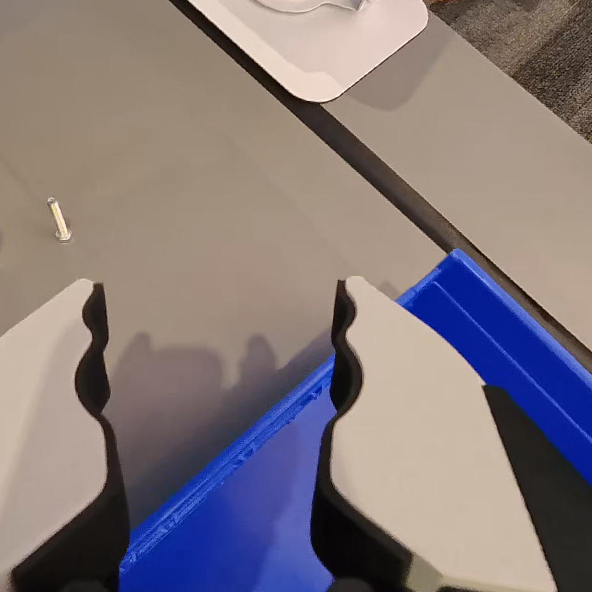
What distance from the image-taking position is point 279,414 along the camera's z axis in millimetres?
221

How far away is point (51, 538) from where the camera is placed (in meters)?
0.06

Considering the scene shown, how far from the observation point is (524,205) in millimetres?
434

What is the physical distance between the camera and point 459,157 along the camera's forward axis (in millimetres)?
435

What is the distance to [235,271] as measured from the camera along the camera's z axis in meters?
0.35

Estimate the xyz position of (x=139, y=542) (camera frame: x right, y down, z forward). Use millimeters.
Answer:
(-62, 95, 189)

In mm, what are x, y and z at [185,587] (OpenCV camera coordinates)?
(-64, 162, 275)

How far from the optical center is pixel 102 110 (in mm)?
367

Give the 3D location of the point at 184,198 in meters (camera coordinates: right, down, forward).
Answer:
(-0.083, -0.068, 0.359)

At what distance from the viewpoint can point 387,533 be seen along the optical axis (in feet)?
0.22

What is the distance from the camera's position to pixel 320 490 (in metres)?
0.07

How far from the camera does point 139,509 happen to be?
11.12 inches
